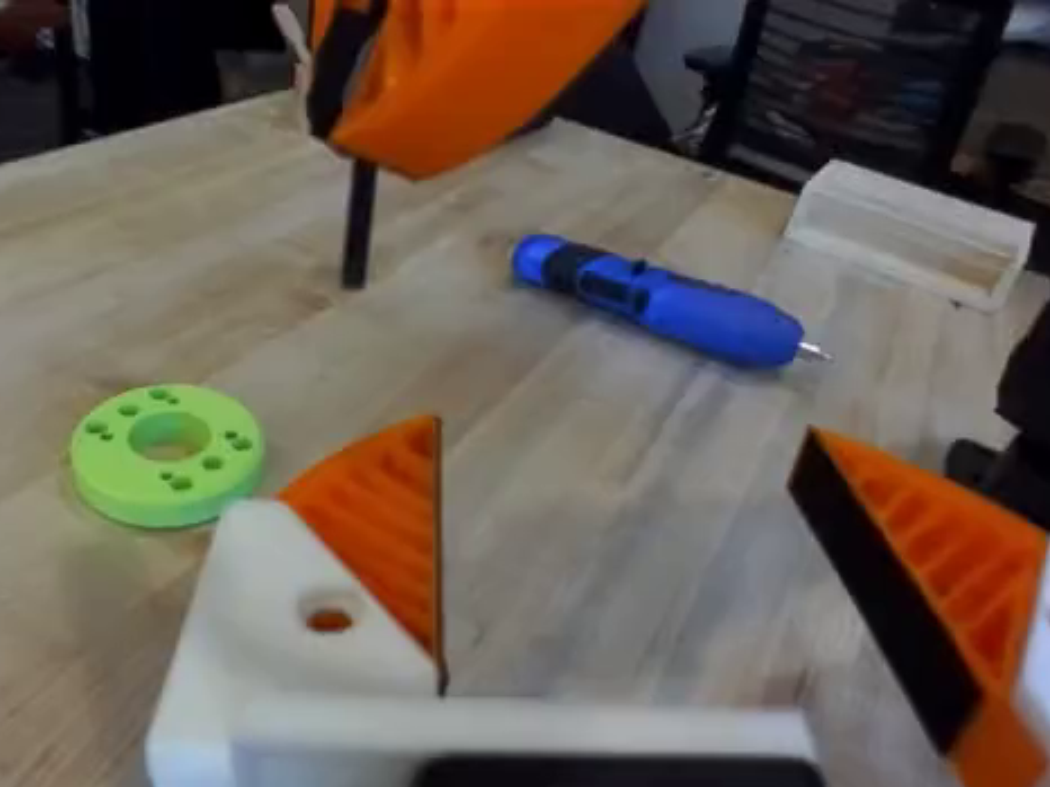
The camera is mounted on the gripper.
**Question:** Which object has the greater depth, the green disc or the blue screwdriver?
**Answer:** The blue screwdriver

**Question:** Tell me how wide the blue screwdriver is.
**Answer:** 4.6 cm

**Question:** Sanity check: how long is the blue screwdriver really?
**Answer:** 22.1 cm

